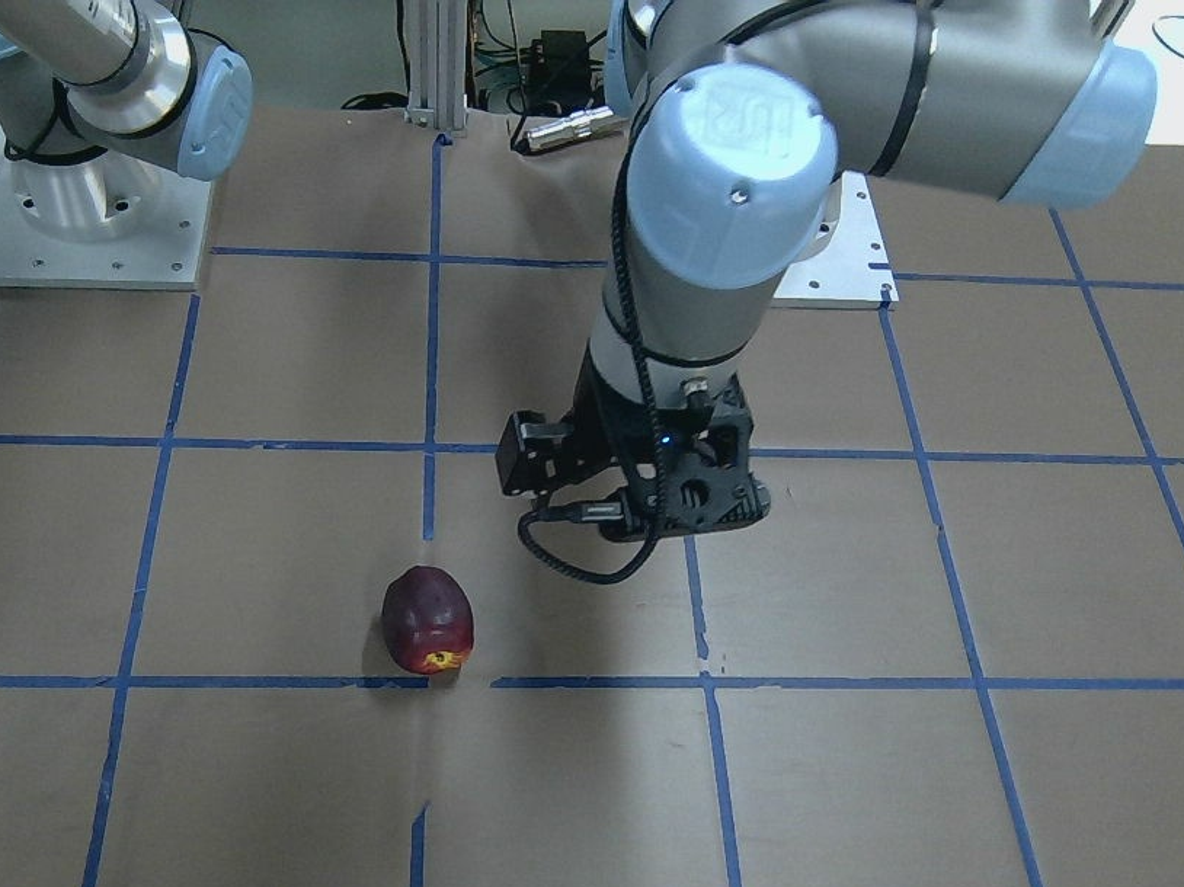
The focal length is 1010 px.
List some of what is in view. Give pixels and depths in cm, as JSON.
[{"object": "dark red apple", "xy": [426, 614], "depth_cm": 80.5}, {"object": "aluminium frame post", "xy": [435, 29], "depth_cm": 109.0}]
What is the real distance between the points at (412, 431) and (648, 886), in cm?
46.7
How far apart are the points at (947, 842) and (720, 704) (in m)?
0.204
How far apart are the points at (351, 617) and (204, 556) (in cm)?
14.7
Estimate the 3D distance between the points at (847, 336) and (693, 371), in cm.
66.3
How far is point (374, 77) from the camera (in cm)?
226.3
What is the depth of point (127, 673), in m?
0.844
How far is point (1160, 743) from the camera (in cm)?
85.9
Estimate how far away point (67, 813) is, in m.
0.786
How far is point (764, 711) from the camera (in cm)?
85.7
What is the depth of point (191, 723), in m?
0.829
